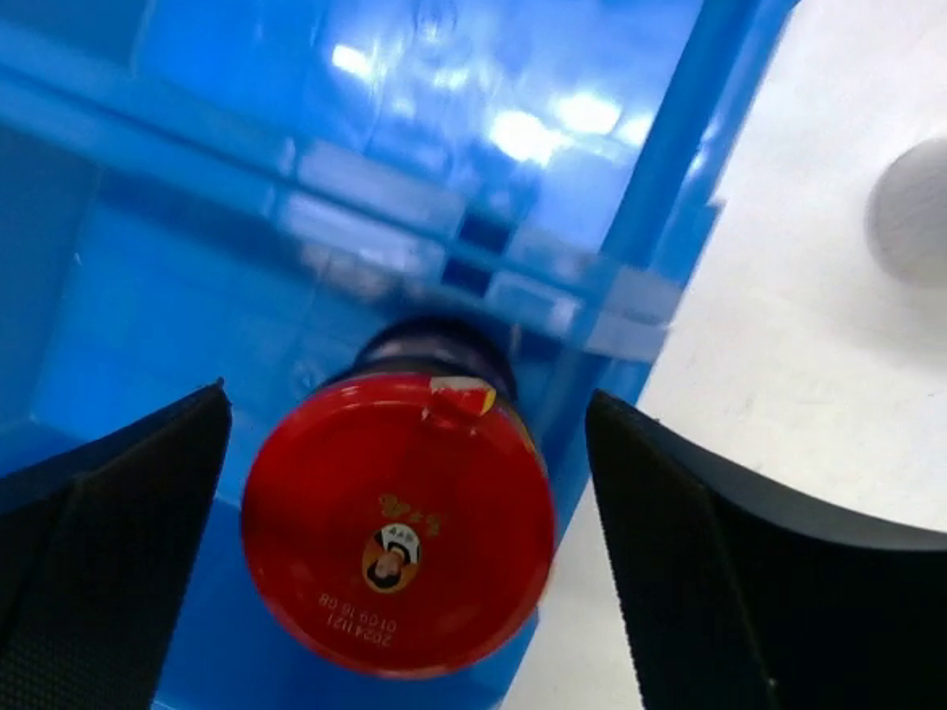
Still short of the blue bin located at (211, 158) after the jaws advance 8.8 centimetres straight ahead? no
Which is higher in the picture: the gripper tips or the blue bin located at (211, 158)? the blue bin located at (211, 158)
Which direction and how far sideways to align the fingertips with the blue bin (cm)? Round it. left by 5 centimetres
